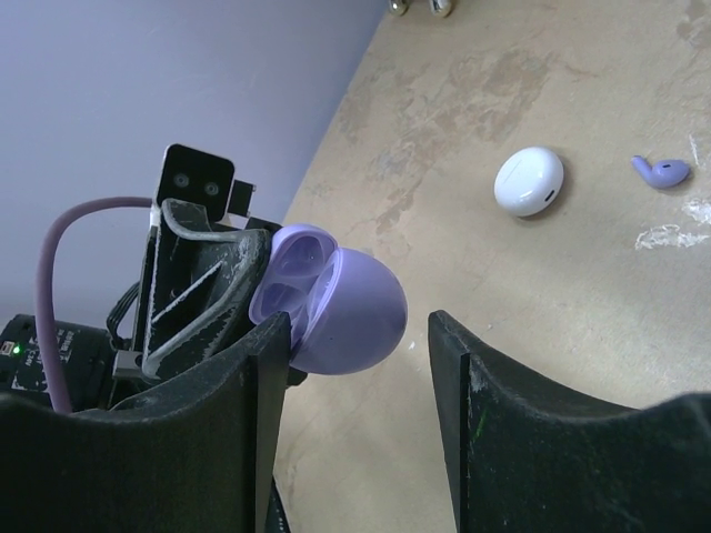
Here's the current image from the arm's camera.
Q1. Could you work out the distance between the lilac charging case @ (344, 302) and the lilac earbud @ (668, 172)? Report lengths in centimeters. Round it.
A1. 20 centimeters.

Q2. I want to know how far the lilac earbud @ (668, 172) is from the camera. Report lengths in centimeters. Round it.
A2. 23 centimeters.

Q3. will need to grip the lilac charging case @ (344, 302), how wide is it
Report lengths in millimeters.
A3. 51 millimeters.

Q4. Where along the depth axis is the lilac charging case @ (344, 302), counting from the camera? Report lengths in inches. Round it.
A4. 5 inches.

